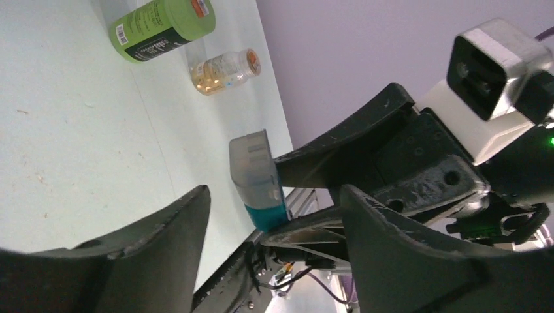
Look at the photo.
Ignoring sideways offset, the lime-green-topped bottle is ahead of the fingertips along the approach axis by 7.6 inches.
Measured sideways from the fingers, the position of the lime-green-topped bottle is 4.2 inches to the left.
